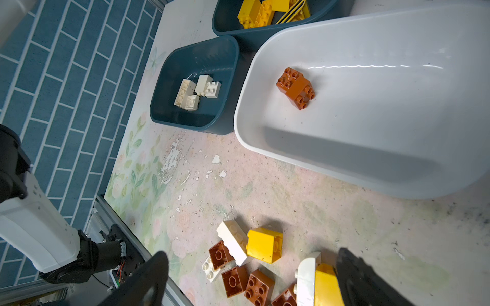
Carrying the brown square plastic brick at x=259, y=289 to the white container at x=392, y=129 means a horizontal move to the right in the frame.
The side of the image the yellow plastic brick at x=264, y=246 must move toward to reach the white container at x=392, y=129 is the right.
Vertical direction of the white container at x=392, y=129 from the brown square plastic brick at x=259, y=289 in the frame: up
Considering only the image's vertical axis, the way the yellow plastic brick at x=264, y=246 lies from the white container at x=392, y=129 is down.
